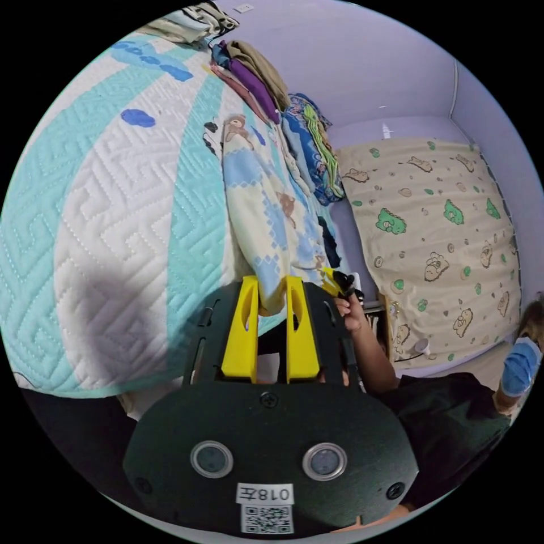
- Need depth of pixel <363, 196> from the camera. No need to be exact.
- 1.5 meters
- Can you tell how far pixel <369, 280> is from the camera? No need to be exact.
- 1.6 meters
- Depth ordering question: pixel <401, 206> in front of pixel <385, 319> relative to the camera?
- no
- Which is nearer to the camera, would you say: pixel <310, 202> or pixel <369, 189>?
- pixel <310, 202>
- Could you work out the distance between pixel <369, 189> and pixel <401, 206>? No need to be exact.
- 0.4 meters
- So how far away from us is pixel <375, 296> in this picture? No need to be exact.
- 1.5 meters
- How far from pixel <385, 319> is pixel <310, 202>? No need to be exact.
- 1.1 meters
